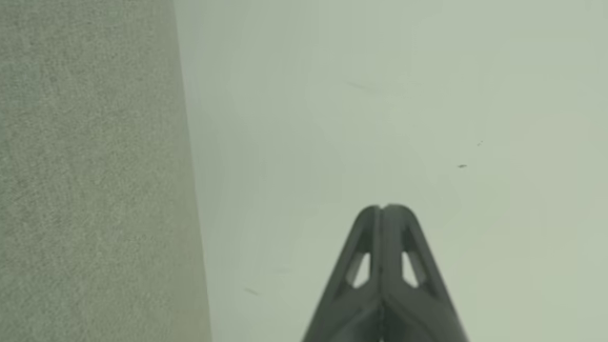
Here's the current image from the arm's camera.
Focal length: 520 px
Question: Which is closer: the spot at pixel (406, 105), the spot at pixel (276, 265)?
Answer: the spot at pixel (406, 105)

Question: how far away is the spot at pixel (424, 62) from the spot at pixel (563, 85)
Answer: 0.143m

Question: Can you tell how far the spot at pixel (337, 6) is from the camera?
Answer: 0.499m

Question: How far off is the spot at pixel (360, 124) from whoever took this picture?
Answer: 0.542m

Question: Distance between the spot at pixel (413, 116) and the spot at pixel (360, 124) please
Answer: 0.057m

Question: In this photo, does the spot at pixel (563, 85) lie less than 1.2m from the point the shot was taken from?
Answer: yes

Question: What's the depth to the spot at pixel (424, 62)?
Answer: 0.505m

